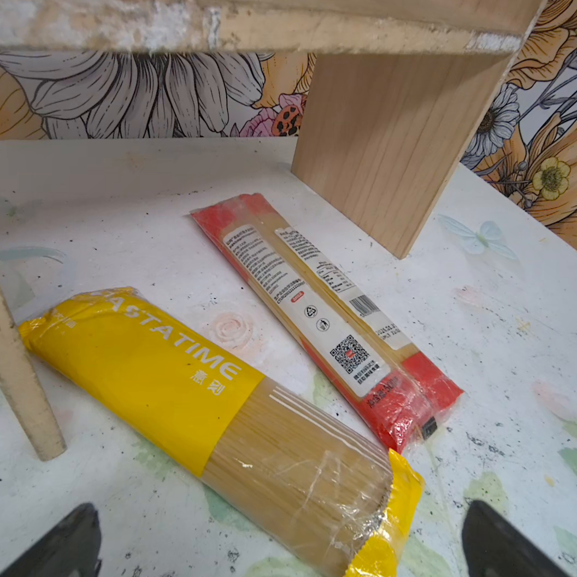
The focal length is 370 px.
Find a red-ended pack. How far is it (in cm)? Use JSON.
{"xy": [334, 317], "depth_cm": 31.0}
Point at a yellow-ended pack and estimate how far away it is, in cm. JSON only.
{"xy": [204, 408], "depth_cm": 22.7}
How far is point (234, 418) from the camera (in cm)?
22.7
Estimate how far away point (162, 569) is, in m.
0.198
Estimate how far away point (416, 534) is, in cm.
24.0
